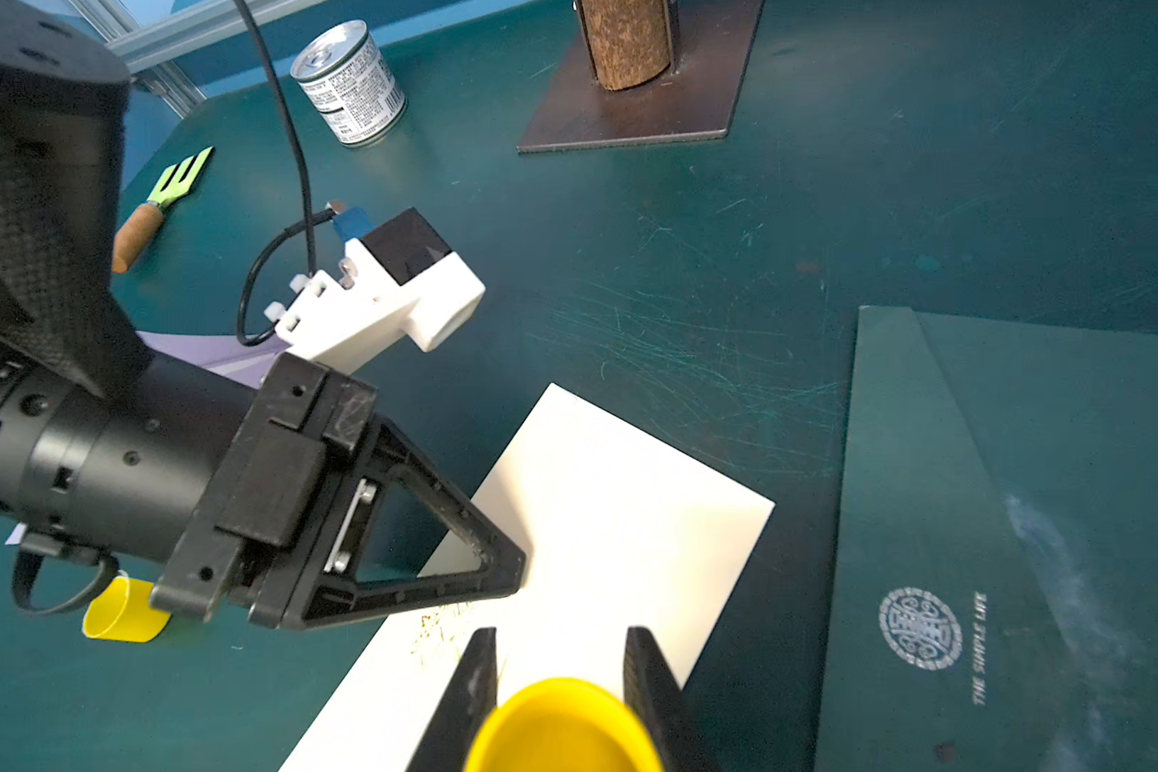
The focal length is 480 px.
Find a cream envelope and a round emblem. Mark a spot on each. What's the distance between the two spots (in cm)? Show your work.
Cream envelope: pixel (602, 521), depth ≈ 19.9 cm
Round emblem: pixel (920, 628), depth ≈ 15.0 cm
Offset across the image ≈ 9.6 cm
Depth offset = 19.9 − 15.0 = 4.9 cm
Distance = √(offset across the image² + depth offset²) = √(9.6² + 4.9²) = 10.8 cm
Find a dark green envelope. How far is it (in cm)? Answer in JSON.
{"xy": [1015, 446], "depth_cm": 16.5}
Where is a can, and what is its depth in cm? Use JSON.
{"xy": [349, 81], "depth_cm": 40.4}
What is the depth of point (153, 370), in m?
0.14
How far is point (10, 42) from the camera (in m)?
0.10
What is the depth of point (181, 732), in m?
0.21
